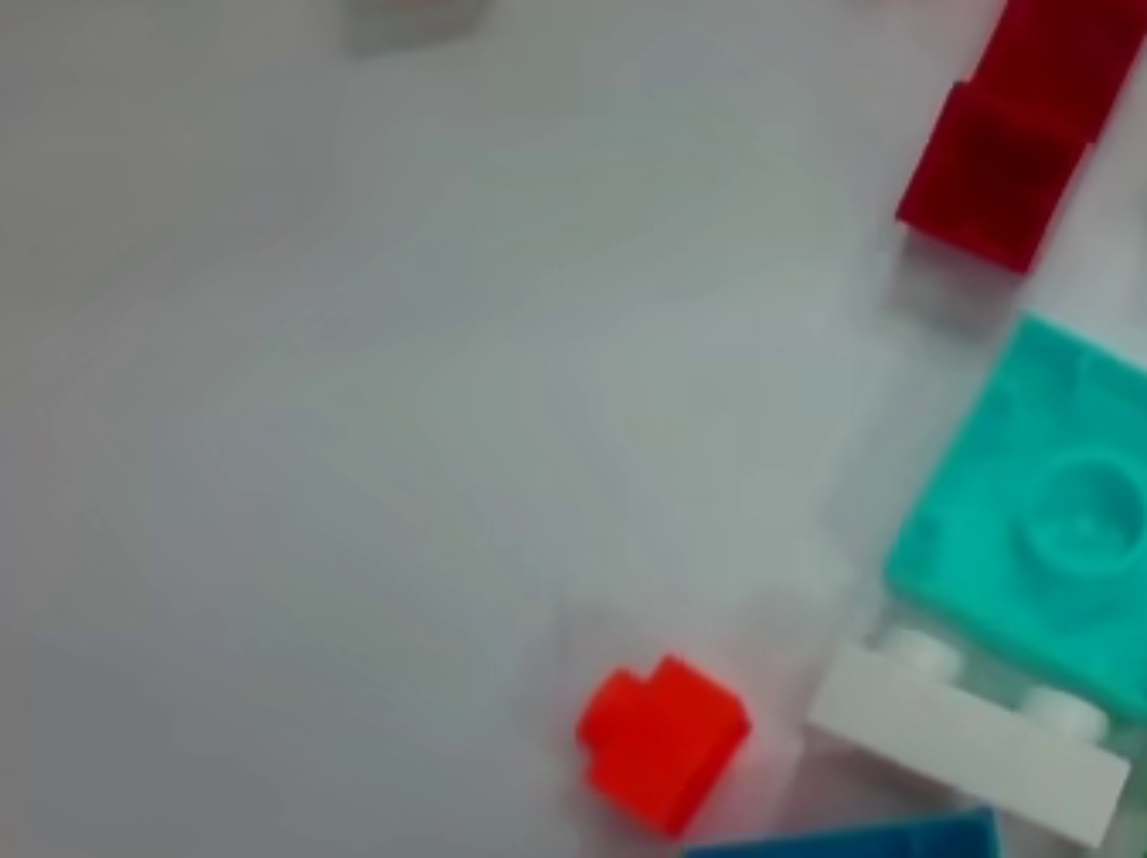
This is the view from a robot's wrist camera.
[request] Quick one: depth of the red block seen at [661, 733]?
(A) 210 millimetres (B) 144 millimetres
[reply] A
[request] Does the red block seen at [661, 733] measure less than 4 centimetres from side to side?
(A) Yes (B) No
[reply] A
